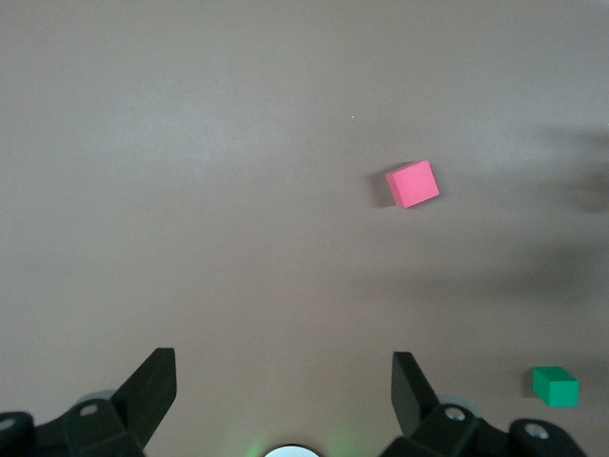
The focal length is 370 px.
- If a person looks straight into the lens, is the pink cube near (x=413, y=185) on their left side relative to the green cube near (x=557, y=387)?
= no
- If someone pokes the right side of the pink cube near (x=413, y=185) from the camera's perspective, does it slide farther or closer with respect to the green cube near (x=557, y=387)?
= farther
